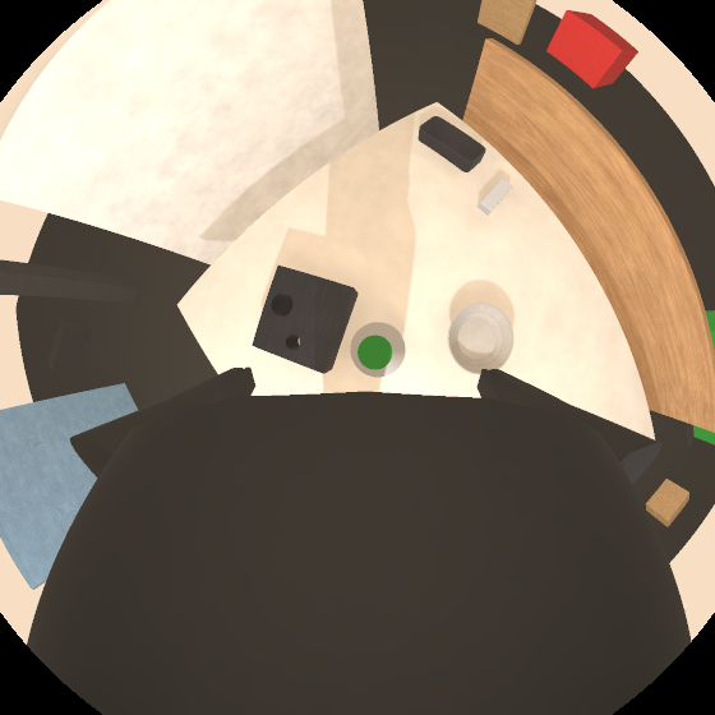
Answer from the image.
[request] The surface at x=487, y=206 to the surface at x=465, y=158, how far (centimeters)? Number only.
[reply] 10.5
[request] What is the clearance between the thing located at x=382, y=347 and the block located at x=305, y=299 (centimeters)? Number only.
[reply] 2.8
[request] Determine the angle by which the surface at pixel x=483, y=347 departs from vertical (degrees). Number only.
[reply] 89
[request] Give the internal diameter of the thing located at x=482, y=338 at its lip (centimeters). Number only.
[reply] 9.6
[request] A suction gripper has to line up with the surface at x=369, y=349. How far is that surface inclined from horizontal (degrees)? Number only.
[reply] 0
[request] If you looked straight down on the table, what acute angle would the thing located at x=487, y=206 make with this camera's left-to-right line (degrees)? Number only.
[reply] 50
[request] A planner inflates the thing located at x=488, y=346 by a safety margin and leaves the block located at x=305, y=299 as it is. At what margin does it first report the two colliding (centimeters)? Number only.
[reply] 13.6
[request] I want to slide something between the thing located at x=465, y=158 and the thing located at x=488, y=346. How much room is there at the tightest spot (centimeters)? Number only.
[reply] 22.7
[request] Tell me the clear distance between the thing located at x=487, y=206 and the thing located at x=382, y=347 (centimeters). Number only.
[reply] 24.1
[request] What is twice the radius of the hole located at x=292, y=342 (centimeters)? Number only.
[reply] 2.1
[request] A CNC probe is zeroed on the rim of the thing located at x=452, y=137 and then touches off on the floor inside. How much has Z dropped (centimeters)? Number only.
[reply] 2.8
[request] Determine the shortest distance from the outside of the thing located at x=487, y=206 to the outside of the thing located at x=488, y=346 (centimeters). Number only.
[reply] 14.8
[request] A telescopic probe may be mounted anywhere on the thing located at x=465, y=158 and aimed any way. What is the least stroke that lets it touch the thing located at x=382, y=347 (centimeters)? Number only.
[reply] 29.4
